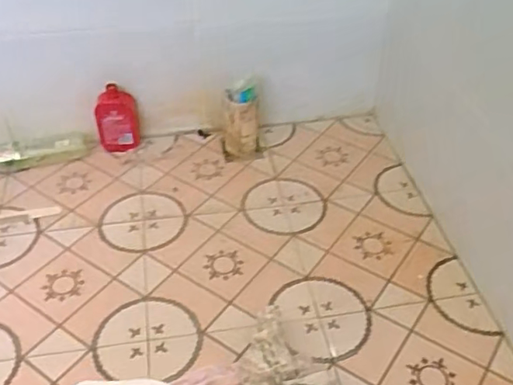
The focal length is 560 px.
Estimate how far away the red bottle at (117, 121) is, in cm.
129.8
